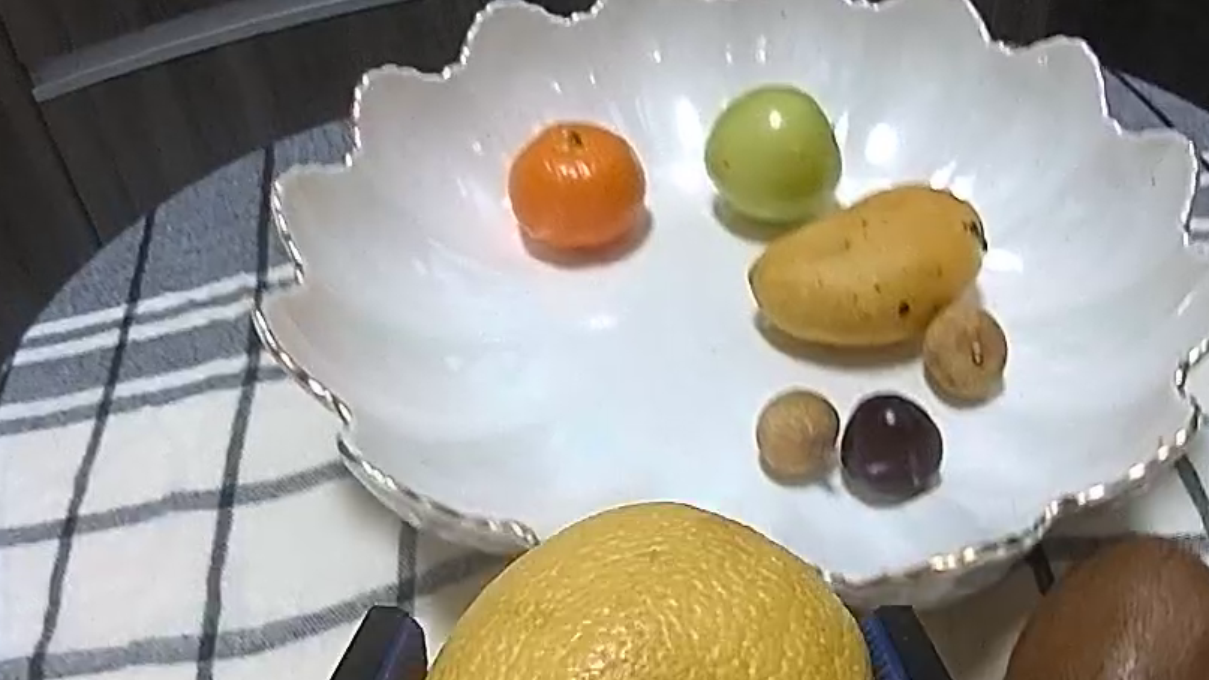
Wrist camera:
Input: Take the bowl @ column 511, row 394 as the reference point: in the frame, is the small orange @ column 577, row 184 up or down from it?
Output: Up.
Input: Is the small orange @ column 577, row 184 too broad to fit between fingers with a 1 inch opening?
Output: Yes.
